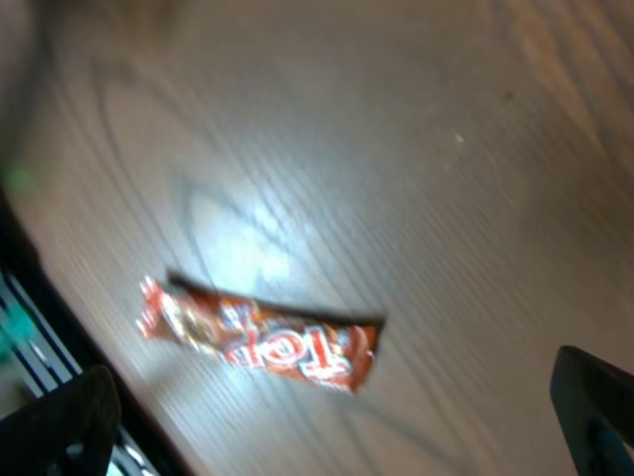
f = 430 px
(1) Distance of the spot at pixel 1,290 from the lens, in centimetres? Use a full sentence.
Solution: The spot at pixel 1,290 sits 36.0 cm from the camera.
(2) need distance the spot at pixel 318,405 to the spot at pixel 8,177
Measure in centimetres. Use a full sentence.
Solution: As the crow flies, the spot at pixel 318,405 to the spot at pixel 8,177 is 32.3 cm.
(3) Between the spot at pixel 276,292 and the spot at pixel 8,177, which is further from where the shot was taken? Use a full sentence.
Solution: Measured from the camera, the farther of the spot at pixel 8,177 and the spot at pixel 276,292 is the spot at pixel 8,177.
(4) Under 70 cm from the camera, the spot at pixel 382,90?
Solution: Yes.
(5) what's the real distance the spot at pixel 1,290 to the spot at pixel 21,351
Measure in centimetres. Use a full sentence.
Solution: Measured in 3D, the distance from the spot at pixel 1,290 to the spot at pixel 21,351 is 5.5 cm.
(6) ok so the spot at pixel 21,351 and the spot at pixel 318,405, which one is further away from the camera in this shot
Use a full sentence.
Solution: For the spot at pixel 21,351 versus the spot at pixel 318,405, the deeper object is the spot at pixel 21,351.
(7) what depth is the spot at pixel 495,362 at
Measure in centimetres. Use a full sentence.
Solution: The depth at the spot at pixel 495,362 is 27.0 cm.
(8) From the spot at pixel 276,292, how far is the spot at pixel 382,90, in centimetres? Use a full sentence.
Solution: Taking depth into account, the spot at pixel 276,292 and the spot at pixel 382,90 are 15.4 cm apart.
